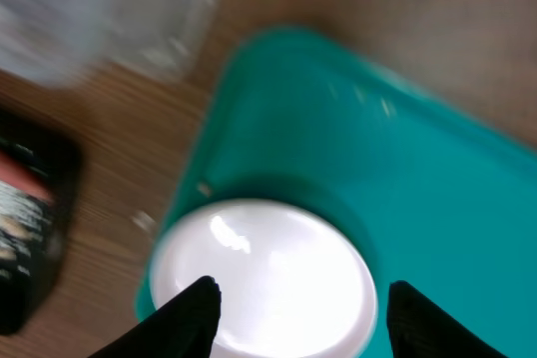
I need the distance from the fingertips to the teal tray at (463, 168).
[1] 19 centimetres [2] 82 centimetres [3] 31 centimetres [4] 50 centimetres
1

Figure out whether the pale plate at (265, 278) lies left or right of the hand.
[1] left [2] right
1

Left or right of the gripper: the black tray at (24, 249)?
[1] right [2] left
2

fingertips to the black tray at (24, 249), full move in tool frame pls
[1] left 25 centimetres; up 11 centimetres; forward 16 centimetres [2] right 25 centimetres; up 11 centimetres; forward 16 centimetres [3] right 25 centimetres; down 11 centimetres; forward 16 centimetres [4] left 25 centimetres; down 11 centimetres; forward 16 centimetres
4

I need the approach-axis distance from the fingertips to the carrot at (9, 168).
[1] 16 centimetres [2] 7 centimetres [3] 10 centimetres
1

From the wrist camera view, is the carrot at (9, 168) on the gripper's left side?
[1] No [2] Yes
2

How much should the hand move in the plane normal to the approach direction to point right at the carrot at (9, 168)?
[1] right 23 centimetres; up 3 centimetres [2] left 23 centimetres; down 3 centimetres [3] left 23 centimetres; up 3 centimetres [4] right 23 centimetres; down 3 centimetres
2

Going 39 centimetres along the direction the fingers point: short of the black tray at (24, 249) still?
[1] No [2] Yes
1

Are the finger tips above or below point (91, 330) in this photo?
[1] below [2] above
2

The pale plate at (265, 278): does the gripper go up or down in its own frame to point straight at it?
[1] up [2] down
2

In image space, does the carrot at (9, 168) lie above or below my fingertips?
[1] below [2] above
2

